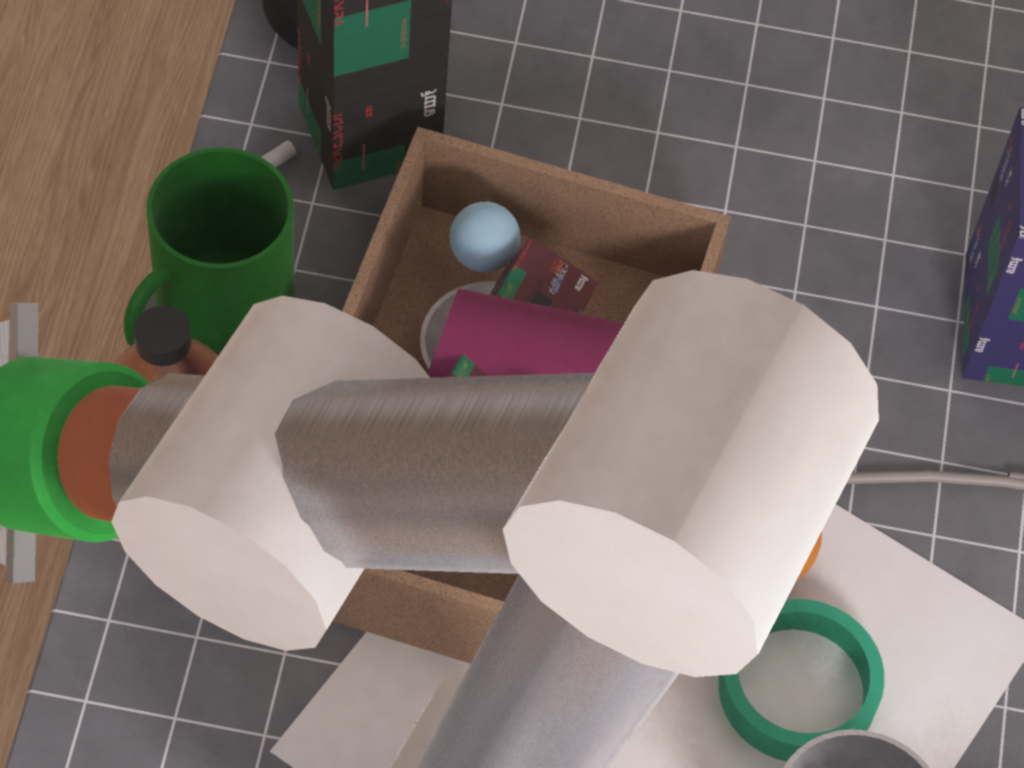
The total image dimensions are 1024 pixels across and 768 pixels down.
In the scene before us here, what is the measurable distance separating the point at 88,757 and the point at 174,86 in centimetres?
126.6

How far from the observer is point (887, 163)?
1.76m

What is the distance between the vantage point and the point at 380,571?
4.921 feet

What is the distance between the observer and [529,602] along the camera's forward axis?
110.8cm

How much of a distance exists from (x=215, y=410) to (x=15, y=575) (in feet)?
0.69

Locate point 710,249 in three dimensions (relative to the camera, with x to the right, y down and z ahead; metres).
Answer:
(0.119, -0.081, 1.625)

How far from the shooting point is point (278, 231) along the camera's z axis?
1641 mm

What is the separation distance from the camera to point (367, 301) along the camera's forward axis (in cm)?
161.9

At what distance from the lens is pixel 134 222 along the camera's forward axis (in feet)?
8.48

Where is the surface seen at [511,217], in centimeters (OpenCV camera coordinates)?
(0.0, -10.1, 163.2)

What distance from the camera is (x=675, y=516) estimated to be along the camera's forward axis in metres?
0.95

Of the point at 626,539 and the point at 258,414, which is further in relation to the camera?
the point at 258,414

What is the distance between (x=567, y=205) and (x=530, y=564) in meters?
0.68

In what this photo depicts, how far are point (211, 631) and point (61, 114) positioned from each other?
119.2cm

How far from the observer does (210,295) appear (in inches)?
62.24

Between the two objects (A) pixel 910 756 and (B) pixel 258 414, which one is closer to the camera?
(B) pixel 258 414

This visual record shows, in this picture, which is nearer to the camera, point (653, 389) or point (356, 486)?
point (653, 389)
